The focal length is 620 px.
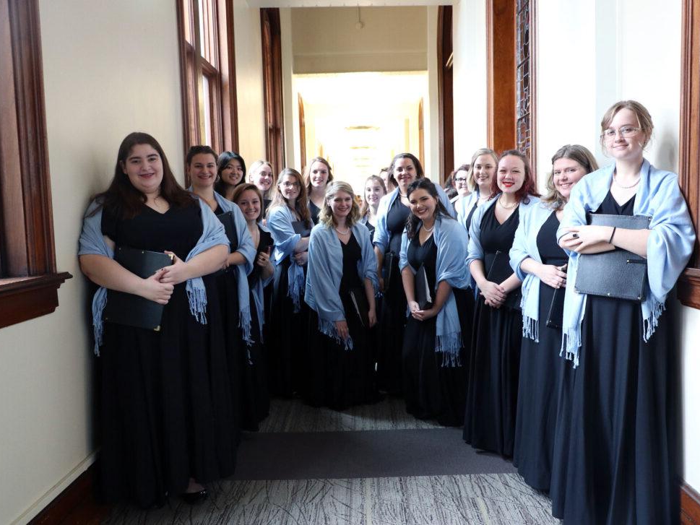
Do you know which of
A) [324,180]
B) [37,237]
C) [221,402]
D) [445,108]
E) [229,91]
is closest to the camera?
[37,237]

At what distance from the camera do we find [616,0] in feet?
8.98

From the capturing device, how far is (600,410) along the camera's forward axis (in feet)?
6.92

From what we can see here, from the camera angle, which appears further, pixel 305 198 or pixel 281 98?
pixel 281 98

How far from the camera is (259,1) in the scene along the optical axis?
609cm

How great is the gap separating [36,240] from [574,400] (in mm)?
1916

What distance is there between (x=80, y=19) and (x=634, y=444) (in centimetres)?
256

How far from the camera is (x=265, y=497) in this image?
2.59 meters

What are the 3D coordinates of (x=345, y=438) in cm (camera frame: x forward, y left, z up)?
(326, 2, -93)

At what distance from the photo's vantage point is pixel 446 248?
11.1 feet

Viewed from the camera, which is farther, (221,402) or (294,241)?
(294,241)

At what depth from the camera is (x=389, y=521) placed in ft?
7.79

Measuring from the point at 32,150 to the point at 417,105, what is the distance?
523 inches

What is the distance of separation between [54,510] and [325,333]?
1841mm

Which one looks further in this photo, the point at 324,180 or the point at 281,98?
the point at 281,98

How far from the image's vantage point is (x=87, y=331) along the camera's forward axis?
8.02 ft

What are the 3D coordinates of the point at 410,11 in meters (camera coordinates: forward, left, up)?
(9.87, -0.97, 4.02)

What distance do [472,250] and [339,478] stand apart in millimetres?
1263

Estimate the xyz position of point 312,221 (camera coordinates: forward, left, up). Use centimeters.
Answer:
(419, 26, 28)

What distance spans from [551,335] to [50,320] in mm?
1882

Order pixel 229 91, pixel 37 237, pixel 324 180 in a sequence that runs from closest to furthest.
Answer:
1. pixel 37 237
2. pixel 324 180
3. pixel 229 91

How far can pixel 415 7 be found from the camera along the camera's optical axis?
9805mm

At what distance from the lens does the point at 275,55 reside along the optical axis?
902 cm
